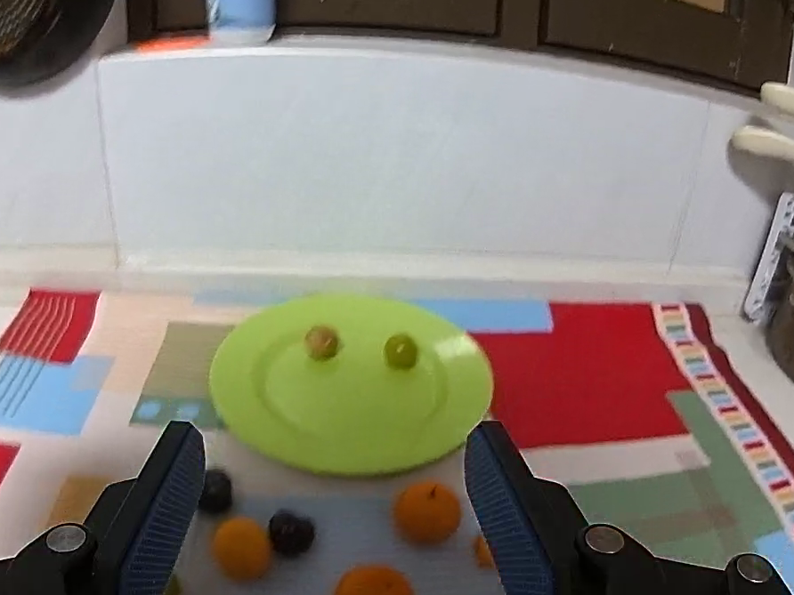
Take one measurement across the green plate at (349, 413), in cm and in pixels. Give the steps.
Actual span ≈ 21.5 cm
Edges: (209, 377), (492, 392)
Span in the image = √((492 - 209)² + (392 - 377)²) = 283 px
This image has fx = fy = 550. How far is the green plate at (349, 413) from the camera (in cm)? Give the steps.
Distance from the camera = focal length × actual span / span in the image = 550 × 21.5 / 283 = 41.8 cm
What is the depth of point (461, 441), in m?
0.354
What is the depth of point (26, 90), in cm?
43.0
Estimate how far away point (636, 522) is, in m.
0.303
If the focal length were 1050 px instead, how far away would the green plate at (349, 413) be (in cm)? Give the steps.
Distance from the camera = focal length × actual span / span in the image = 1050 × 21.5 / 283 = 79.8 cm
